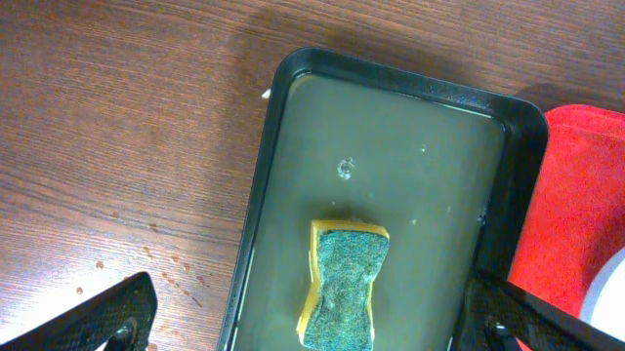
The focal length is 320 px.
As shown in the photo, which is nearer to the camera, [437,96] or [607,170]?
[437,96]

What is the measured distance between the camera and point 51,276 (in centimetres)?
24.8

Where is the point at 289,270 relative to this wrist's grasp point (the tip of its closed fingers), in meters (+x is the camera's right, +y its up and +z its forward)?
(-0.018, -0.041, 0.156)

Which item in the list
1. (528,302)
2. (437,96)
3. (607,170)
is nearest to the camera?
(528,302)

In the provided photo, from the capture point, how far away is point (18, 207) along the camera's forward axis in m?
0.244

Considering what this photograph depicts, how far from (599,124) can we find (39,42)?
0.436 m

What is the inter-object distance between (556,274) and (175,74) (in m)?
0.348

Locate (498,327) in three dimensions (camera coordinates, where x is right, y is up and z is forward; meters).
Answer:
(0.048, -0.039, 0.081)

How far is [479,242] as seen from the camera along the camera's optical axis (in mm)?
252

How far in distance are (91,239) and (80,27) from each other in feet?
0.534

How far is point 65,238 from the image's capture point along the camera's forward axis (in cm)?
24.7

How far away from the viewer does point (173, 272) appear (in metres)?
0.252

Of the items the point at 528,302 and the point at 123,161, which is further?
the point at 123,161

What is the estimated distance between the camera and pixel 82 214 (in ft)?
0.807

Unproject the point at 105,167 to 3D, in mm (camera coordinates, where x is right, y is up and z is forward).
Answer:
(-161, 7, 244)

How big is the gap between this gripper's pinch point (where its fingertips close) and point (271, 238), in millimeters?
157

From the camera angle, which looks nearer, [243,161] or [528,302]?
[528,302]

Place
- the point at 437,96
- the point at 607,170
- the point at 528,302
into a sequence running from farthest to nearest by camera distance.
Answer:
the point at 607,170
the point at 437,96
the point at 528,302

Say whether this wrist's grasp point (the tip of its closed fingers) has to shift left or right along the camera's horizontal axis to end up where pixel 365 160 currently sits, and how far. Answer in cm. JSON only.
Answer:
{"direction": "right", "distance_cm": 4.2}

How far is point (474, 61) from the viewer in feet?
0.819

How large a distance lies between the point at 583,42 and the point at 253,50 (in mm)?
264

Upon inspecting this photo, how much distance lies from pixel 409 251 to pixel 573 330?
0.197 meters

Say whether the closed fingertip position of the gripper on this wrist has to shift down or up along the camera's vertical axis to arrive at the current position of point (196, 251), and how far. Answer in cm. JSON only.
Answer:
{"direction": "down", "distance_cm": 2.6}

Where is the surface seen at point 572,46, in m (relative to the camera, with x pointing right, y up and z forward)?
(0.208, 0.105, 0.252)

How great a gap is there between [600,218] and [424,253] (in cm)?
15.1

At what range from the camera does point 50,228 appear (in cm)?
24.6

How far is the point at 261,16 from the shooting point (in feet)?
0.792
